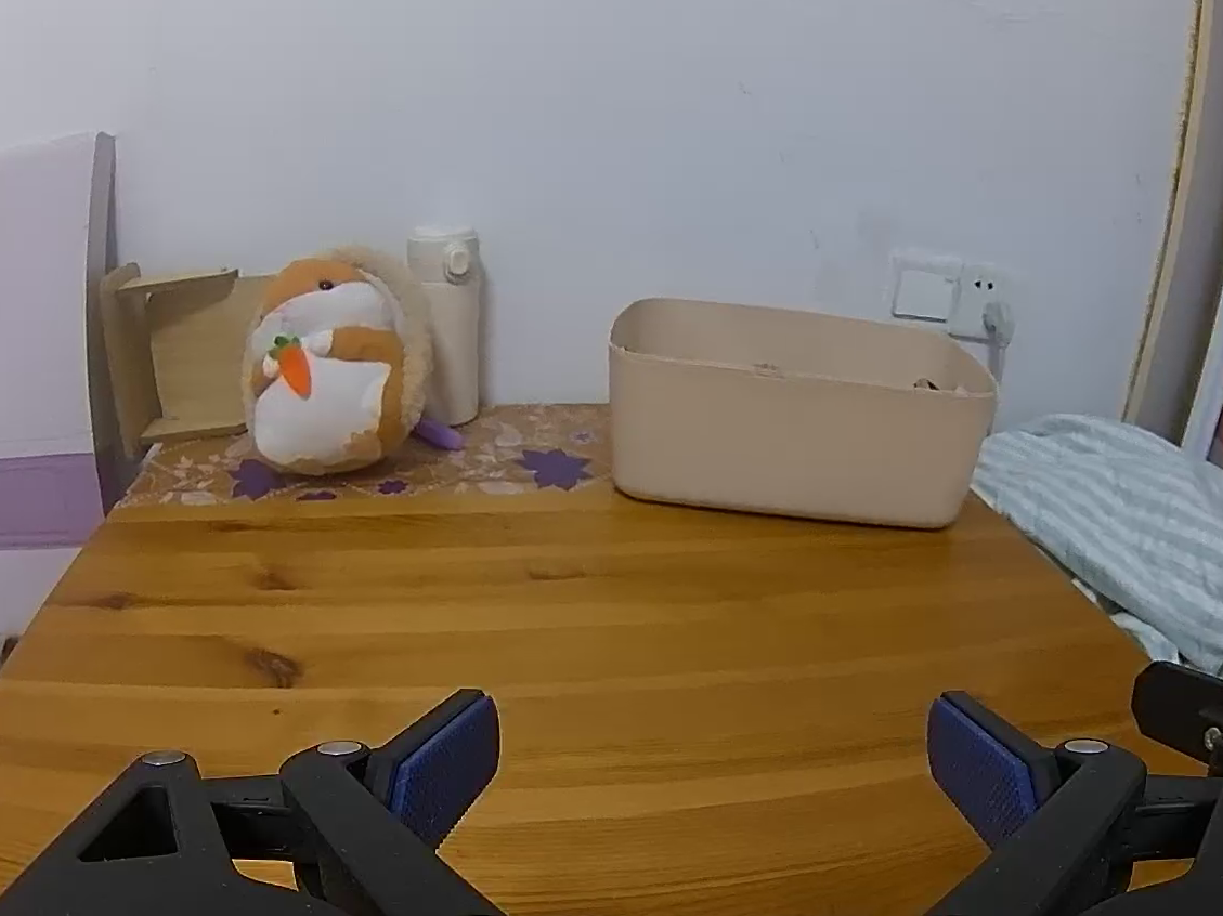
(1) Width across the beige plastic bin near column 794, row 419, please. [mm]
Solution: 279 millimetres
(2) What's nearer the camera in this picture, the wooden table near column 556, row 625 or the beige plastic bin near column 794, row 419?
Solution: The wooden table is nearer.
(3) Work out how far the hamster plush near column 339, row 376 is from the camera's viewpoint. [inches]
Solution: About 21.3 inches from the camera.
